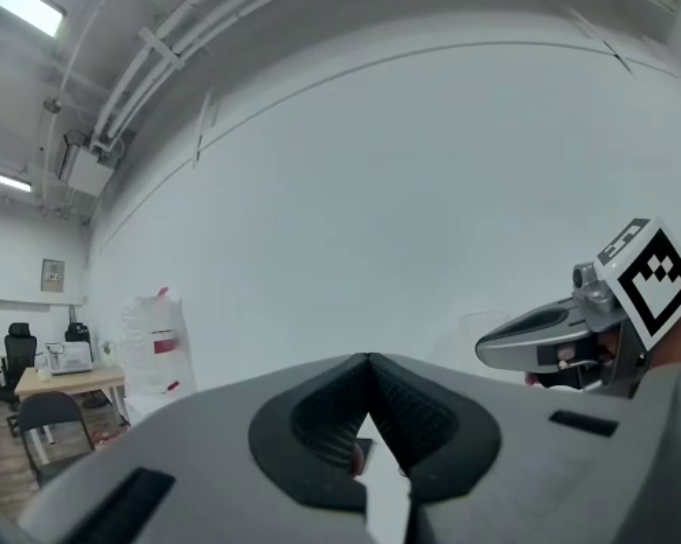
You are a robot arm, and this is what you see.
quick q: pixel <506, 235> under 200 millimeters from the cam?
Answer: Nope.
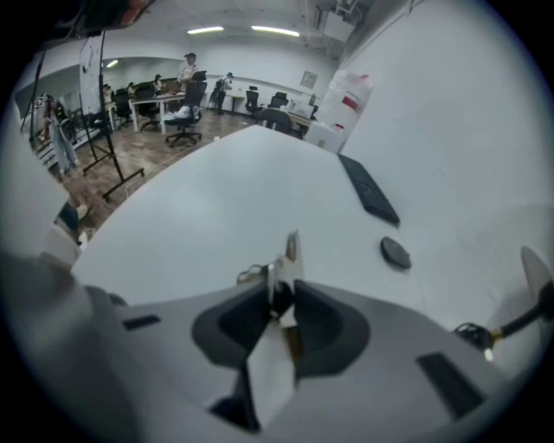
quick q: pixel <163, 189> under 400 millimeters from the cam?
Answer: Yep.
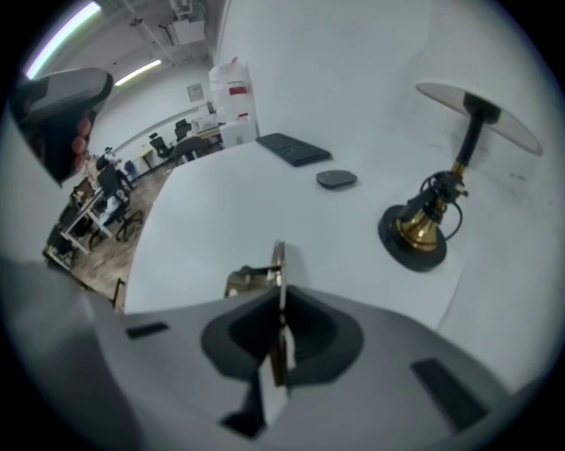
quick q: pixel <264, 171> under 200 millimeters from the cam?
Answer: Nope.
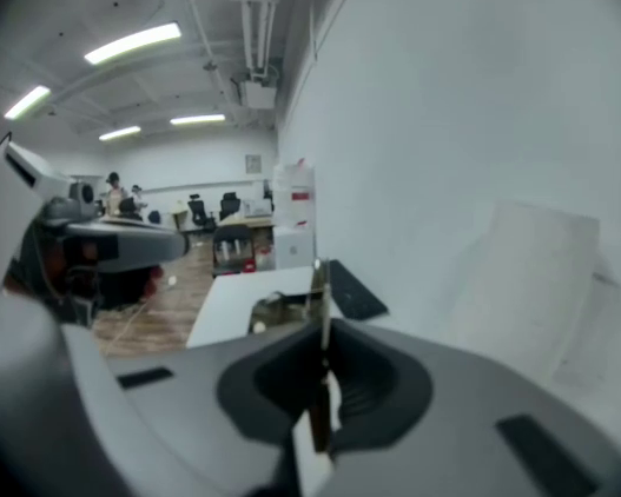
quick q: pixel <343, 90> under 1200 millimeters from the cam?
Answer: Yep.
